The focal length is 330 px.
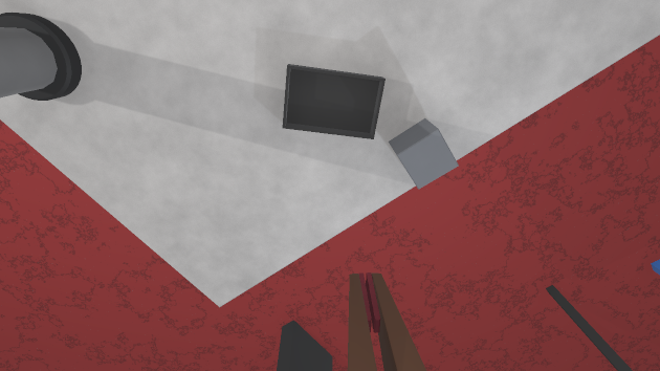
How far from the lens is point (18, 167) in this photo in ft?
4.450

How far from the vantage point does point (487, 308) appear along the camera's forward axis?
69.00 inches

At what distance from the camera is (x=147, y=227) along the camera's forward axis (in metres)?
0.467

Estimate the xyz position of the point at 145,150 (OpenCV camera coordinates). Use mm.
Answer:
(-238, -45, 420)

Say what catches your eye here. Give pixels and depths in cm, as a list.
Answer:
- block (423, 153): 37.4 cm
- tray (332, 102): 39.7 cm

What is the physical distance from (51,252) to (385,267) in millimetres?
1588

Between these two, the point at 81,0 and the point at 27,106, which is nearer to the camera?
the point at 81,0

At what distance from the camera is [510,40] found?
37.6cm

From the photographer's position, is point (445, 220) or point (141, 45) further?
point (445, 220)

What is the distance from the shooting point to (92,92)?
15.29 inches

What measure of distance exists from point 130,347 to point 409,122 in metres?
2.088

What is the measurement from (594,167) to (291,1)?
5.263 feet

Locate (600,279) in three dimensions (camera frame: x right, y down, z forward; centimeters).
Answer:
(139.7, 48.3, 168.7)

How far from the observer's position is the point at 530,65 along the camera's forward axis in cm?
38.8

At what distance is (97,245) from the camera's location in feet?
5.008

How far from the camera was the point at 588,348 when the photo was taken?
6.241 feet

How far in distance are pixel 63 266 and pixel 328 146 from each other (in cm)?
177.7

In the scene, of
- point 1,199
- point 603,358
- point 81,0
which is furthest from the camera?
point 603,358
